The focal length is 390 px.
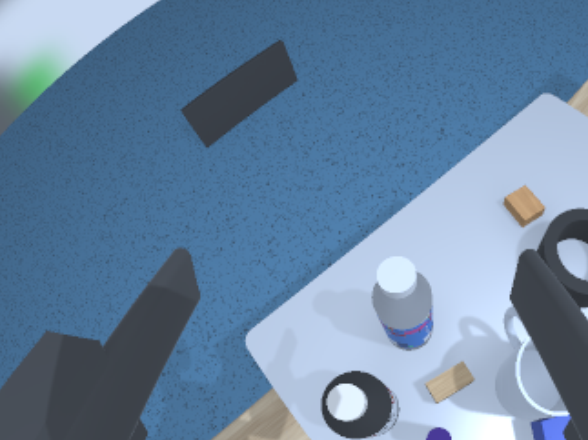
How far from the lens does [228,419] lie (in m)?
1.221

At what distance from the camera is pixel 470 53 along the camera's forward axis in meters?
1.752

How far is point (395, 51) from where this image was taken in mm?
1921

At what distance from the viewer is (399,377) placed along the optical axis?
1.260 ft

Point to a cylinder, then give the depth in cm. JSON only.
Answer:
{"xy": [439, 439], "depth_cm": 28.0}

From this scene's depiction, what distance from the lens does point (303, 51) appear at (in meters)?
2.170

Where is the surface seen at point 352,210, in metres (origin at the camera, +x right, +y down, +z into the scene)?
(0.225, -0.039, 1.486)

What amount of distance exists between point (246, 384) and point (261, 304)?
300 millimetres

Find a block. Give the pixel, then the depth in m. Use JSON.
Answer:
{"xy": [450, 382], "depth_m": 0.339}

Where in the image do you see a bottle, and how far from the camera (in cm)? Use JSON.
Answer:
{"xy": [401, 306], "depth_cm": 29.0}

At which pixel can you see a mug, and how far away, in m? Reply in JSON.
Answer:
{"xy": [530, 379], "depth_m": 0.327}

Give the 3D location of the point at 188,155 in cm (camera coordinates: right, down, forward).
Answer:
(-56.4, -33.6, 198.7)

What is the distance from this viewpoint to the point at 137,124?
2344 mm

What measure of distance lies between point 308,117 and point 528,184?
4.881 feet

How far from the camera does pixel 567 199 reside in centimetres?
41.3

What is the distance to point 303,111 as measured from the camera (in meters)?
1.873
